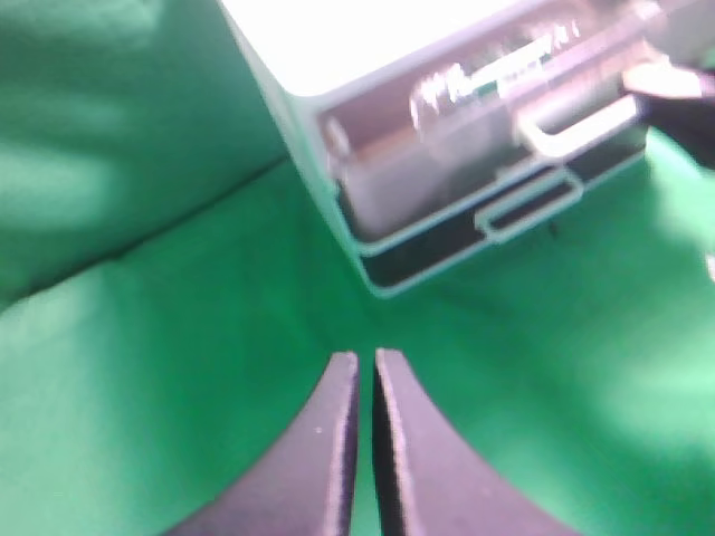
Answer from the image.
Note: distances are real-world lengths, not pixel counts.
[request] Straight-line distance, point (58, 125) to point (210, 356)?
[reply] The distance is about 10.6 inches.
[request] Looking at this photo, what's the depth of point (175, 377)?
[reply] Roughly 22.6 inches from the viewpoint.
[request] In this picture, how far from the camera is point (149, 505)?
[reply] About 20.3 inches.
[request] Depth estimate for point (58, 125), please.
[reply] Depth: 20.5 inches.
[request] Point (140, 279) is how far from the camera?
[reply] Estimated at 25.5 inches.
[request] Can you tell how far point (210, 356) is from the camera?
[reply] About 22.8 inches.
